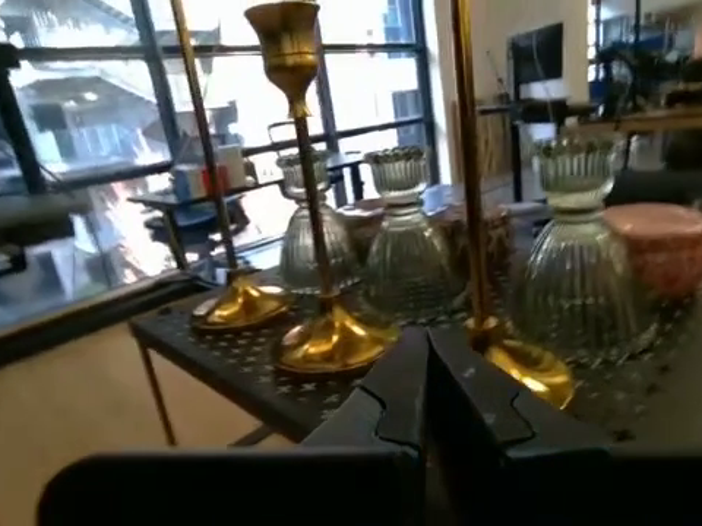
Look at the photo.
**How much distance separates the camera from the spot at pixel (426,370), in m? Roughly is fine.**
Approx. 0.08 m

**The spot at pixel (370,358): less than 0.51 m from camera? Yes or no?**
Yes

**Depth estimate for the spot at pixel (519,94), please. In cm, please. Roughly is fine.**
Approx. 327 cm

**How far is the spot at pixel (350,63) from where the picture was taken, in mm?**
Approx. 4786 mm

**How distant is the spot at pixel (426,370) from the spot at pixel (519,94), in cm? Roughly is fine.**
Approx. 361 cm

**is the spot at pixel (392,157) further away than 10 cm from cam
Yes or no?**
Yes

